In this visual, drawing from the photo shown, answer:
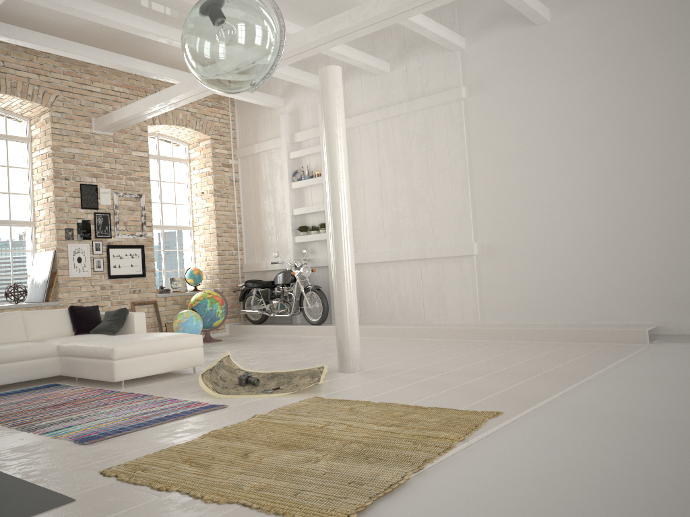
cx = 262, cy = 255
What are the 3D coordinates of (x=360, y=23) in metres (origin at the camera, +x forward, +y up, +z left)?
(6.04, 2.34, -0.99)

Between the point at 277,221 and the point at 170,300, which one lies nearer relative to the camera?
the point at 170,300

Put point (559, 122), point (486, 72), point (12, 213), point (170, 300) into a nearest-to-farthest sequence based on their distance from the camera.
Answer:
point (559, 122)
point (486, 72)
point (12, 213)
point (170, 300)

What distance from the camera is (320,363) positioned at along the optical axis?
267 inches

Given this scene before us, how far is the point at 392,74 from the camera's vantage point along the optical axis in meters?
9.39

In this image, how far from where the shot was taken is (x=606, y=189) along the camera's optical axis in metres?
7.37

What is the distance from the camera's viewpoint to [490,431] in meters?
3.55

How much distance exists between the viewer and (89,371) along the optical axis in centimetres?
610

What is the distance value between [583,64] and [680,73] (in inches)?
41.7

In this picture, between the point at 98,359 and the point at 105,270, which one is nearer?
the point at 98,359

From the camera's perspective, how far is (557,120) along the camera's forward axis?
25.4ft

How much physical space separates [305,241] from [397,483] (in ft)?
25.6

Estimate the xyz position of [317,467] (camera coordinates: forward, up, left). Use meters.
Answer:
(3.04, -1.08, -0.28)

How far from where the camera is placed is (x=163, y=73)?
896 cm

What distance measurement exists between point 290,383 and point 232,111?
24.4 feet

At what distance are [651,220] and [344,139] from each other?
3.93 meters

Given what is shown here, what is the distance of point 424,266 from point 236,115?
4.96 meters

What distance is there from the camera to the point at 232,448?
3.49 meters

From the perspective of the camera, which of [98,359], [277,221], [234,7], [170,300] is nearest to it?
[234,7]

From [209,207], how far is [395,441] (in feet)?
27.3

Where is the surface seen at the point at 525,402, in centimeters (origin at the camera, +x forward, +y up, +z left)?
(421, -104, -185)

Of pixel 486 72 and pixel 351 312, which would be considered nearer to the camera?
pixel 351 312

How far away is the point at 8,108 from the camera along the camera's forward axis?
9.04 meters
